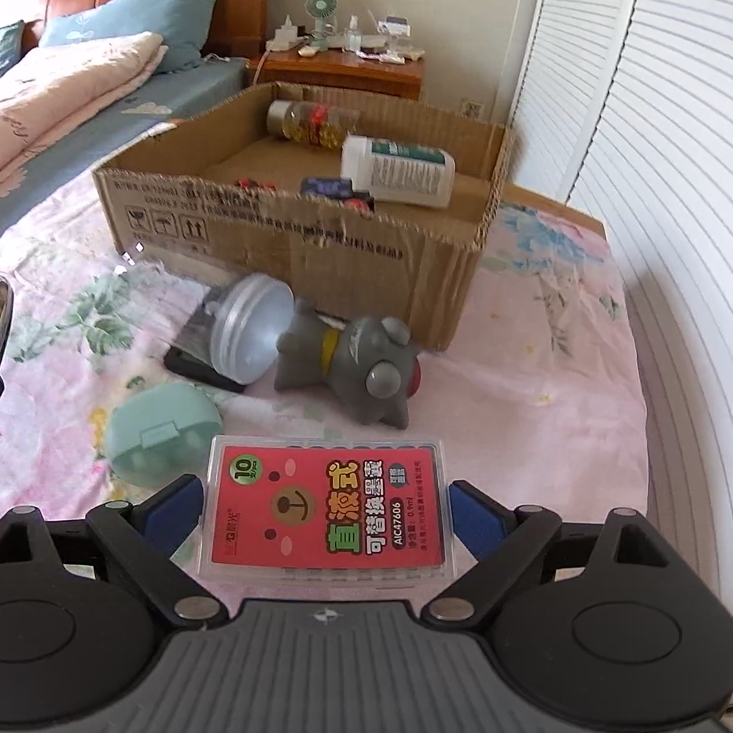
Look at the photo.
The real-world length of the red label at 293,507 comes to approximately 7.2 cm.
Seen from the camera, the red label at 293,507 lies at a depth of 13.2 cm.
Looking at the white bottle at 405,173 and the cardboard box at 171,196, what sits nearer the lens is the cardboard box.
